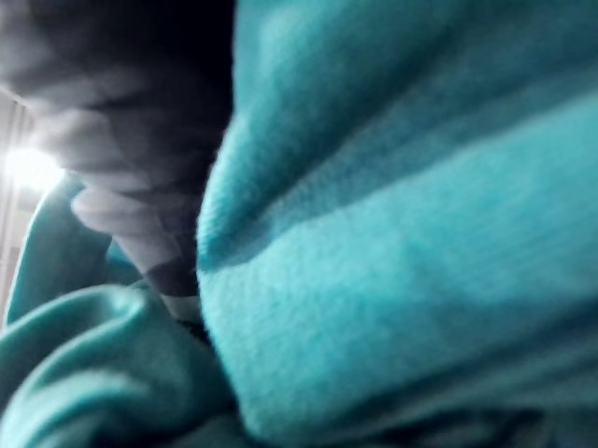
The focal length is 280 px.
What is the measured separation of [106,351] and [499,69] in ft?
0.308

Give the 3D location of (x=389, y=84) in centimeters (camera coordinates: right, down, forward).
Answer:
(1.6, -2.5, 4.7)

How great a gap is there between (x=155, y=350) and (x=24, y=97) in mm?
73

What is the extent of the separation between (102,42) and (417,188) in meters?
0.067

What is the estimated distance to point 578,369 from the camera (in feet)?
0.161

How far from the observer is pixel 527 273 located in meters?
0.041

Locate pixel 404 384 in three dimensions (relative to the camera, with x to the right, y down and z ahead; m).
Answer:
(0.017, 0.023, 0.043)

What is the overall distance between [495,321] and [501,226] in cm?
1.5

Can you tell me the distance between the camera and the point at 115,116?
67mm

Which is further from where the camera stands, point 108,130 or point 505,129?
point 108,130

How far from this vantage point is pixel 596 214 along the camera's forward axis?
0.036m

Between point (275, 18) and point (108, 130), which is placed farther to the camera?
point (108, 130)

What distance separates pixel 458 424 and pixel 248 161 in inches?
2.79

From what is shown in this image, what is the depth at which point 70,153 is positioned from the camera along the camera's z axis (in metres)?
0.076

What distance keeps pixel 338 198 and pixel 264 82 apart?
2.2cm

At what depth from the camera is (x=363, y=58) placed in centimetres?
4.0

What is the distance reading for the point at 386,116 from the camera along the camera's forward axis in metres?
0.050

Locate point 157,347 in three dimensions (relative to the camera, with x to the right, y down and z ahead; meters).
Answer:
(-0.031, 0.026, 0.064)

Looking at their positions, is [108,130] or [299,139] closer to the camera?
[299,139]

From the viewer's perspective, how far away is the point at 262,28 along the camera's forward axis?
0.044 m

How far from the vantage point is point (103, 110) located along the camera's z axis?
66 mm
